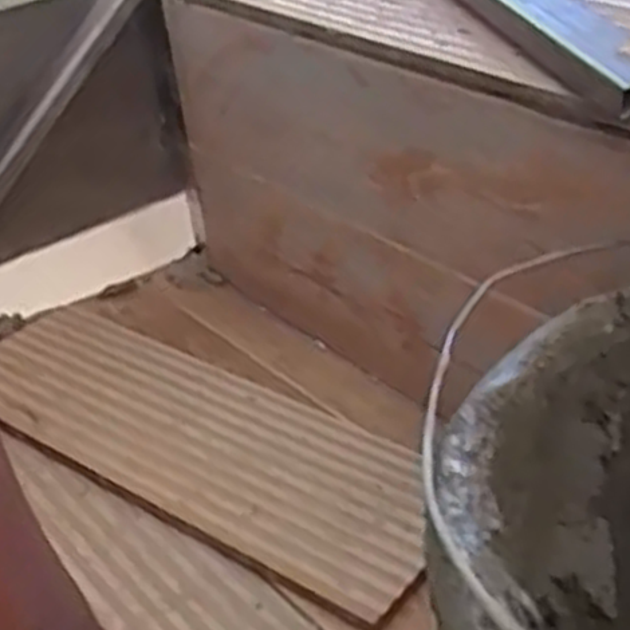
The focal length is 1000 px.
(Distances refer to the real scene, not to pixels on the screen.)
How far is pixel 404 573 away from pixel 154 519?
132 mm

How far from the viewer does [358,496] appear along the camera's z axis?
0.49m

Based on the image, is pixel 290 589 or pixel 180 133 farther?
pixel 180 133

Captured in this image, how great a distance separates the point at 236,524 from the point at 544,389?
0.706 feet

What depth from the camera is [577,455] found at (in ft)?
1.05

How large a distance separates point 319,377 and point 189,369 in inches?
3.02

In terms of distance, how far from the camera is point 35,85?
0.61 meters

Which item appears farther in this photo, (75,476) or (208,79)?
(208,79)

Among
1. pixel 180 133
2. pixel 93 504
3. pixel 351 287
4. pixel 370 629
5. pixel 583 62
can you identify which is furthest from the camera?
pixel 180 133

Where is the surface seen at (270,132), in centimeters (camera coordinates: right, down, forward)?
(-2.5, -10.3, 56.4)

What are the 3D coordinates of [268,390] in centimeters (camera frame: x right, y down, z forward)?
(-2.6, 4.2, 56.6)

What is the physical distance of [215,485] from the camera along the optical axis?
50.7 cm

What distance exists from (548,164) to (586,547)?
6.14 inches

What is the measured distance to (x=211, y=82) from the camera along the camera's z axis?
1.945ft

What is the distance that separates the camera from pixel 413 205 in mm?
486

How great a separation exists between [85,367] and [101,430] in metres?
0.07

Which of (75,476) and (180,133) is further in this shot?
(180,133)

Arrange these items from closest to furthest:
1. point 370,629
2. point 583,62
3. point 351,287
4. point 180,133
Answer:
point 583,62
point 370,629
point 351,287
point 180,133

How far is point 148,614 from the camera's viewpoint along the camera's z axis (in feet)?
1.49

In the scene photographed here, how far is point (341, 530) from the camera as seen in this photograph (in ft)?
1.55

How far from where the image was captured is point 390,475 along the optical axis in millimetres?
497

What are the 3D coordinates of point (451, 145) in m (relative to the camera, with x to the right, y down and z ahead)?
(0.061, -0.076, 0.444)

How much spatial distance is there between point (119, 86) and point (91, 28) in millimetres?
77
